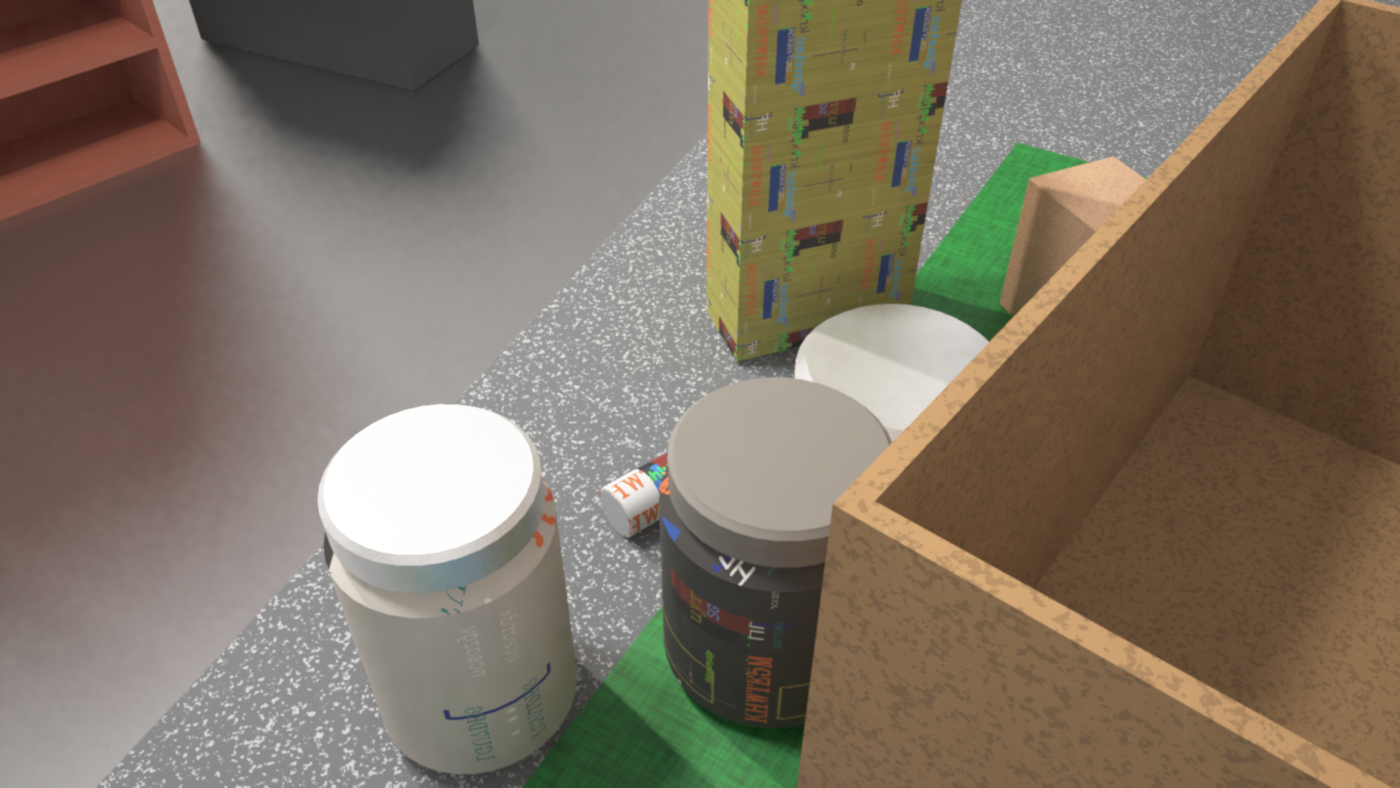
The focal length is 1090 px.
The spot at pixel column 1259, row 48 has a depth from the camera of 72.9cm.
The actual distance between the spot at pixel column 527, row 488 and the jar seen at column 755, row 539 is close to 6.2cm.
The jar seen at column 755, row 539 sits 29.0cm from the camera.
In this image, the spot at pixel column 770, row 307 is behind the spot at pixel column 477, row 600 by roughly 18.9cm.
Comparing the spot at pixel column 1104, row 577 with the spot at pixel column 527, row 488, the object at greater depth is the spot at pixel column 1104, row 577.
The spot at pixel column 1049, row 308 sits 24.0cm from the camera.
Measured in 3D, the distance from the spot at pixel column 1259, row 48 to the spot at pixel column 876, row 639 is 67.9cm.
